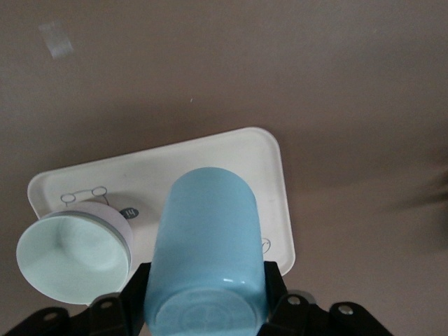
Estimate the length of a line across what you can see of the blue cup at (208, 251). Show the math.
Physical size ≈ 5.4 cm
Edge pixels: (155, 251), (262, 251)
Size in pixels = 262 - 155 = 107 px
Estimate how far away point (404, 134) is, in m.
0.33
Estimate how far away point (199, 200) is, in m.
0.15
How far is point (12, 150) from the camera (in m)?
0.31
